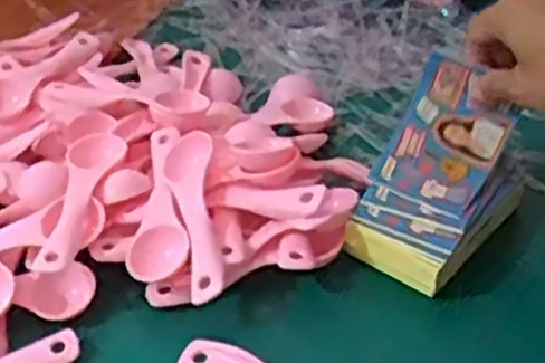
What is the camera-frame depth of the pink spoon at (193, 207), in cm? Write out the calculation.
Opposite edges: (186, 134), (202, 304)
Actual size across the view ≈ 9.7 cm
Size in the image = √((202 − 186)² + (304 − 134)²) = 171 px
Focal length ≈ 860 px
Distance from the camera = focal length × actual size / size in the image = 860 × 9.7 / 171 = 48.8 cm
